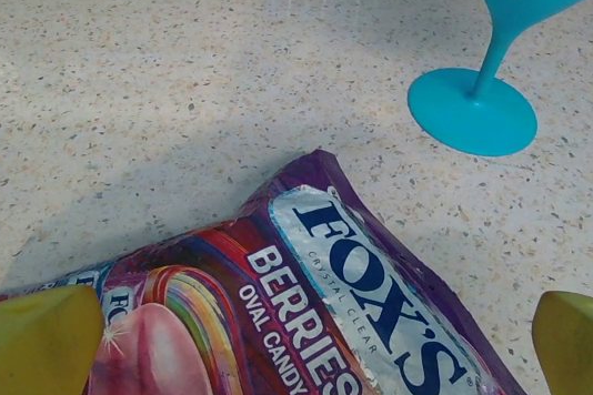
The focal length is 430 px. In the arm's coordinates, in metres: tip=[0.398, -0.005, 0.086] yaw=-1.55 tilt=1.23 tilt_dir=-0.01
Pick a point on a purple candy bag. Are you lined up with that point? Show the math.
Purple candy bag: at (288, 333)
Going straight down, the gripper lands at: (304, 375)
Offset right in the picture: about -0.005 m
Offset up in the picture: about 0.011 m
Picture right, in the arm's axes = (cos(yaw), sin(yaw)) = (cos(-1.55), sin(-1.55)) = (0.021, -1.000)
Picture up, in the arm's axes = (-sin(yaw), cos(yaw)) = (1.000, 0.021)
Move = offset right * picture right + offset up * picture up = -0.005 * (0.021, -1.000) + 0.011 * (1.000, 0.021) = (0.011, 0.005) m
Goal = tip + move = (0.398, -0.005) + (0.011, 0.005) = (0.409, 0.000) m
Distance to move = sqrt(0.011^2 + 0.005^2) = 0.012 m
Lined up (within 0.02 m)? 0.012 < 0.02, so yes
